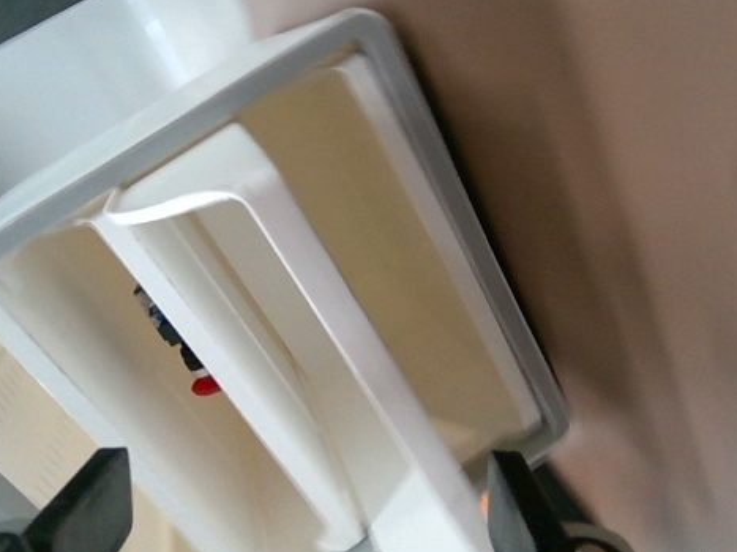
Tell me the distance from the viewpoint to the spot at [504, 445]. Reply in plain English. The spot at [504, 445] sits about 15.7 inches away.
Work out how far the spot at [576, 514] is from the camera's viewpoint. Reply in plain English. The spot at [576, 514] sits about 19.8 inches away.
What distance is the spot at [475, 300] from the camera at? Reply in plain English. It's 13.5 inches away.
Let me check the distance from the spot at [597, 2] to the spot at [30, 284]. Reply in plain English. Best guess: 11.2 inches.
Please report how much more distance separates the camera from the spot at [30, 284] than from the spot at [605, 98]. Reply in plain English. Something like 5.2 inches.
What depth does the camera see the spot at [523, 179] at? Reply in plain English. 10.0 inches from the camera.
What's the z-distance of the spot at [597, 2] from the camera? Reply in plain English. 6.0 inches.
